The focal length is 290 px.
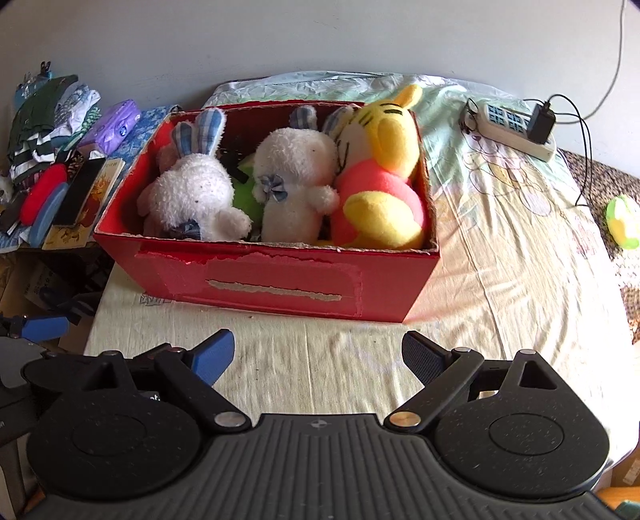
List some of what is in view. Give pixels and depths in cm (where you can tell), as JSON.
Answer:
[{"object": "power strip", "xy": [516, 124], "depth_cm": 44.9}, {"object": "small green toy", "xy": [622, 222]}]

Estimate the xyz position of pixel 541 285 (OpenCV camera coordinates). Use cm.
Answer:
(29.2, 3.3, 31.5)

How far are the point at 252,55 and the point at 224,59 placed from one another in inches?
2.85

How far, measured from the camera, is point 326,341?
0.974 feet

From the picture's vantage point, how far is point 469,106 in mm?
498

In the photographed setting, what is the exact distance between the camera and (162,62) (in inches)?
22.51

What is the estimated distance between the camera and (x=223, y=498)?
34 millimetres

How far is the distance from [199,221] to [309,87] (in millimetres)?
480

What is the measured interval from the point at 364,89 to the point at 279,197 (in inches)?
17.98

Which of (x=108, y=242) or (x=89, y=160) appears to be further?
(x=89, y=160)

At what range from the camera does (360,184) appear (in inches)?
9.15

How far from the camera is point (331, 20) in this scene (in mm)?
498

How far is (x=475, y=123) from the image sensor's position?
1.595ft

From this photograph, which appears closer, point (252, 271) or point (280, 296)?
point (252, 271)

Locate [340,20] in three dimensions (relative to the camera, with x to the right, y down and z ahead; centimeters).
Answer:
(4.4, -52.6, 49.6)

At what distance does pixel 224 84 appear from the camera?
61.4cm

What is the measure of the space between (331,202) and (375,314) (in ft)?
0.398

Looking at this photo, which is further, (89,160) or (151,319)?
(89,160)
